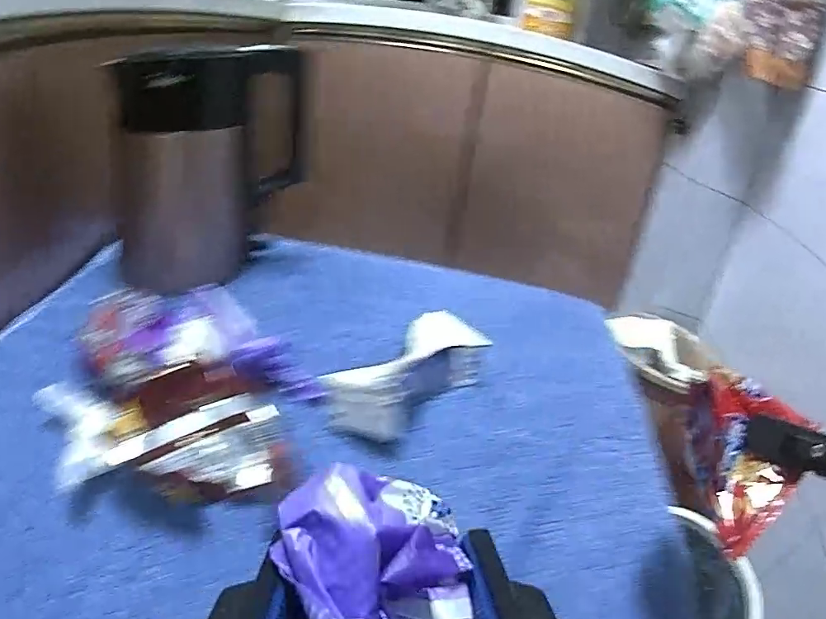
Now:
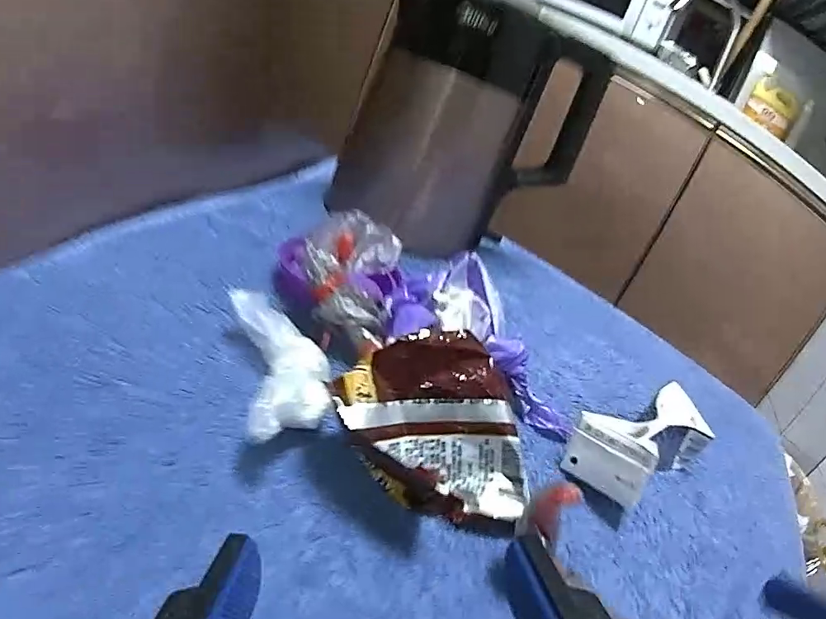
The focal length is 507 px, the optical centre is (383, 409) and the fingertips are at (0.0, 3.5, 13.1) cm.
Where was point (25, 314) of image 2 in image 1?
out of view
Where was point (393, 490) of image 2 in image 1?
[179, 493]
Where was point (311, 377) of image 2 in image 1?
[99, 433]
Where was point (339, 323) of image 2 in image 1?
[119, 381]
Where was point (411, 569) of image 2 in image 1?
[206, 546]
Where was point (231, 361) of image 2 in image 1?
[53, 441]
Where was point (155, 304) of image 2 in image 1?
[1, 415]
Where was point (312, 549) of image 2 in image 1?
[131, 555]
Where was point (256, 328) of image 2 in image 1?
[56, 413]
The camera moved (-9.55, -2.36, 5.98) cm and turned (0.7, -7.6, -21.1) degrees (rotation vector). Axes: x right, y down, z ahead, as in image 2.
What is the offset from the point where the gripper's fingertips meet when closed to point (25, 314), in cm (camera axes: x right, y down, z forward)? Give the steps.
In image 1: out of view, so can't triangulate
Estimated depth ~ 23.4 cm
Right of the camera ~ -20.5 cm
Down from the camera ~ -5.4 cm
Offset = (right, down, depth) - fingertips = (-20.5, -5.4, 23.4) - (0.0, 3.5, 13.1) = (-20.5, -8.9, 10.3) cm
If I closed now, would that point be between the fingertips? no
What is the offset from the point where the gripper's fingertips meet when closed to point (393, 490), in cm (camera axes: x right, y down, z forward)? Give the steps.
In image 1: (179, 493)
Lens distortion: too large to triangulate
Estimated depth ~ 22.7 cm
Right of the camera = (x - centre x) * depth / focal length = (393 - 383) * 22.7 / 507 = 0.4 cm
Down from the camera = (y - centre y) * depth / focal length = (490 - 409) * 22.7 / 507 = 3.6 cm
Offset = (right, down, depth) - fingertips = (0.4, 3.6, 22.7) - (0.0, 3.5, 13.1) = (0.4, 0.1, 9.6) cm
If I closed now, would that point be between the fingertips? no
